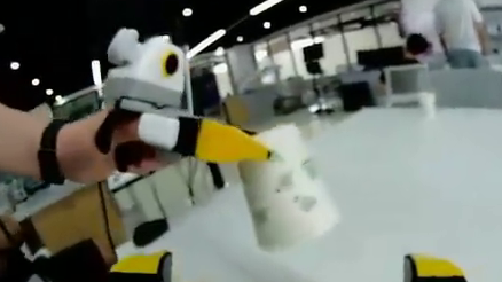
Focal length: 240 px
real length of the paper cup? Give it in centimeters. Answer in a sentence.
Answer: It comes to about 8.2 cm.
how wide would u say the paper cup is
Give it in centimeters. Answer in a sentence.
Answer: That'd be about 5.7 cm.
